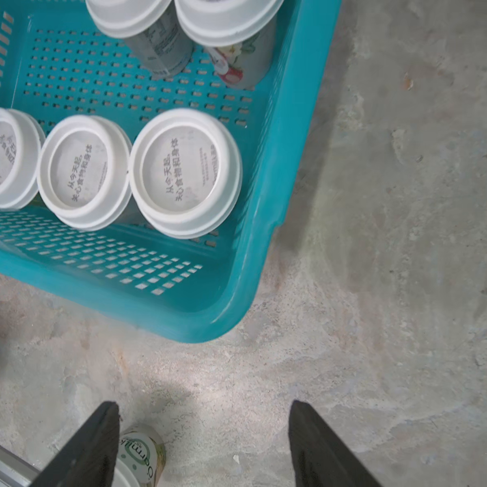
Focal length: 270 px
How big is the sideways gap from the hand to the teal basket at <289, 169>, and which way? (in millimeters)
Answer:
right: 37 mm
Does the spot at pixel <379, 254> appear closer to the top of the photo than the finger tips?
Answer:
yes
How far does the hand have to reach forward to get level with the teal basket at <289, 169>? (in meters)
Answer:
approx. 0.065 m
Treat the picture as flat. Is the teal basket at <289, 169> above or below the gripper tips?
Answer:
above
